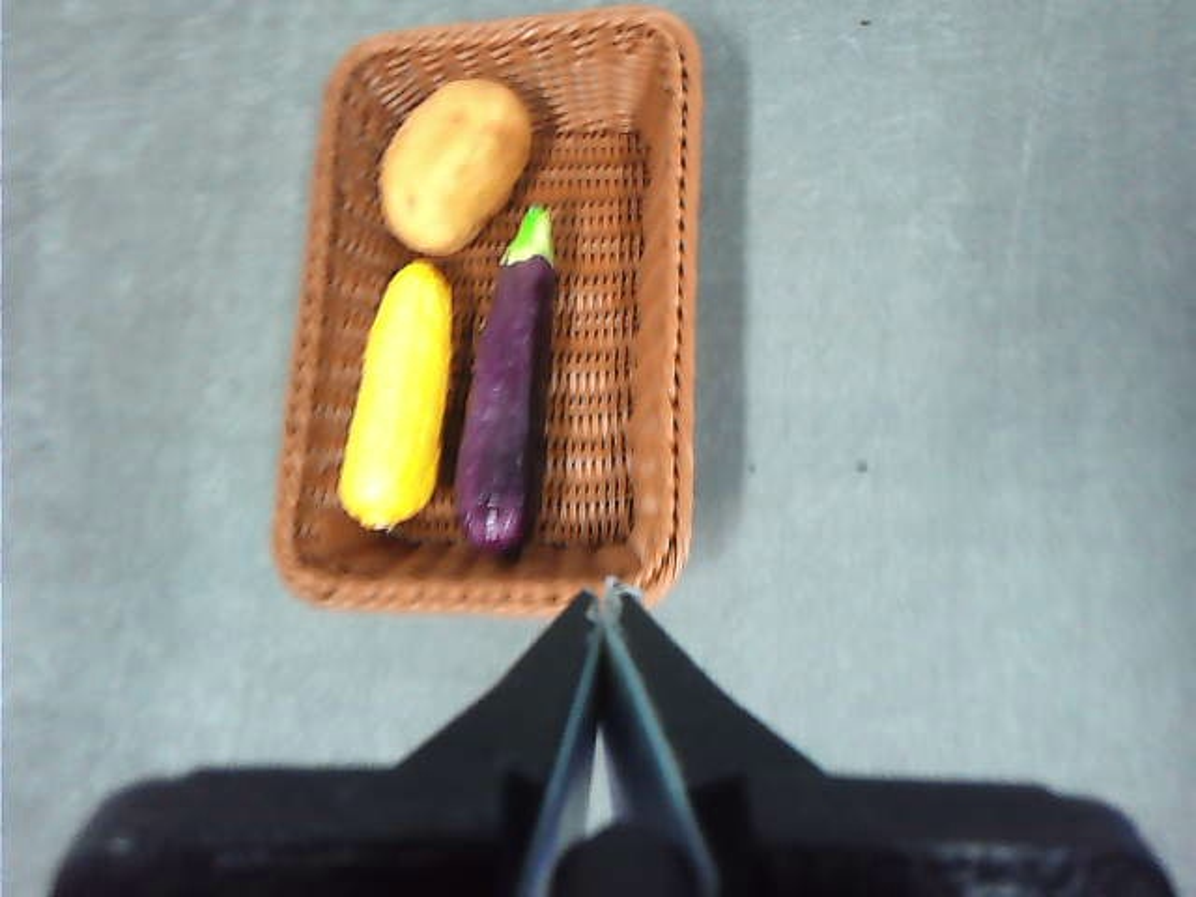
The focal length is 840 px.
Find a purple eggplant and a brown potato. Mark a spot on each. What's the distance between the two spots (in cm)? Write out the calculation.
Purple eggplant: pixel (501, 393), depth ≈ 39.4 cm
Brown potato: pixel (453, 163), depth ≈ 40.5 cm
Gap across the image ≈ 11.3 cm
Depth gap = 40.5 - 39.4 = 1.1 cm
Distance = √(gap across the image² + depth gap²) = √(11.3² + 1.1²) = 11.4 cm
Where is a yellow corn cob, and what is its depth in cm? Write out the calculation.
Location: (397, 393)
Edge pixels: (378, 530), (427, 262)
Span in pixels = √((427 - 378)² + (530 - 262)²) = 272 px
Actual span ≈ 13.7 cm
Distance from the camera = focal length × actual span / span in pixels = 840 × 13.7 / 272 = 42.3 cm
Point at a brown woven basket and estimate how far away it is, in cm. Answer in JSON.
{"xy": [645, 281], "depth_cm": 41.8}
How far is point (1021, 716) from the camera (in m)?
0.376
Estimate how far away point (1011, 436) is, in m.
0.399
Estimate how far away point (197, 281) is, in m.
0.496
